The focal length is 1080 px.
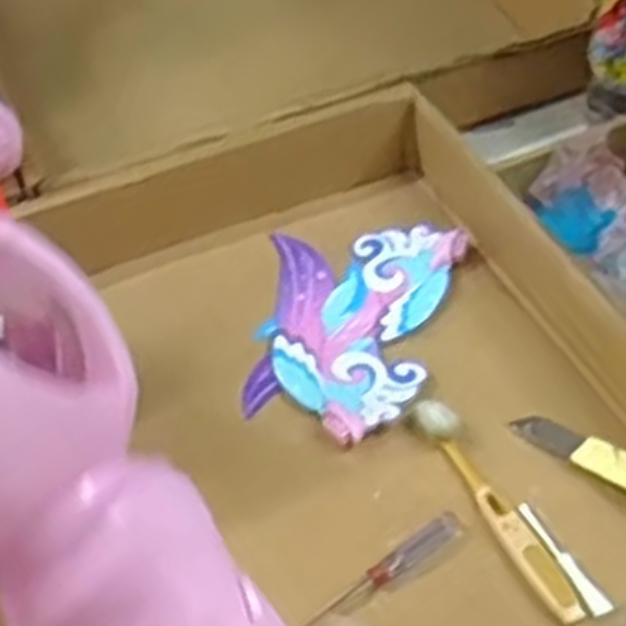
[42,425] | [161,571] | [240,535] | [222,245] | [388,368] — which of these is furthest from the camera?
[222,245]

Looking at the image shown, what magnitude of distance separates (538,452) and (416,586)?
99mm

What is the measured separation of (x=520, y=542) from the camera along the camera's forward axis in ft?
1.626

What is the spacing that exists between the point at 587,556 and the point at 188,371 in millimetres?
234

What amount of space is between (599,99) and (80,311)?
0.520m

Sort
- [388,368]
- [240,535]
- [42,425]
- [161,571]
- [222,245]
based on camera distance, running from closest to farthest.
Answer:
1. [42,425]
2. [161,571]
3. [240,535]
4. [388,368]
5. [222,245]

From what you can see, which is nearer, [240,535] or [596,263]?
[240,535]

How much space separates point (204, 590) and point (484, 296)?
40.6 cm

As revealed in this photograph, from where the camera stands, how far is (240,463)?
547 millimetres

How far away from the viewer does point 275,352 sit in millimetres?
598

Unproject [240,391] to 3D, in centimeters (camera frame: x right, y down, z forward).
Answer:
(-3.9, 4.3, 58.1)

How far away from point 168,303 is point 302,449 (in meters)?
0.131

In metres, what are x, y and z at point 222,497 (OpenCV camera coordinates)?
(-0.045, 0.093, 0.533)

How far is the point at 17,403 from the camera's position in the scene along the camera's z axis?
21.9 centimetres

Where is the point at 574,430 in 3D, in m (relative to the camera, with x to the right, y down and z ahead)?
(0.133, 0.060, 0.550)

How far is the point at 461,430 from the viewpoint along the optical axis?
0.542m

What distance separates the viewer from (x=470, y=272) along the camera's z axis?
2.084ft

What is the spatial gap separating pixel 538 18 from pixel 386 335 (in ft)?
1.039

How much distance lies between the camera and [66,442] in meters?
0.229

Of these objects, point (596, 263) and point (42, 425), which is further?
point (596, 263)

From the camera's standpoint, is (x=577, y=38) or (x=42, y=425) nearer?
(x=42, y=425)

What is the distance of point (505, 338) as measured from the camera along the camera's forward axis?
60.7 centimetres

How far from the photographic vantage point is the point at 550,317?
611mm
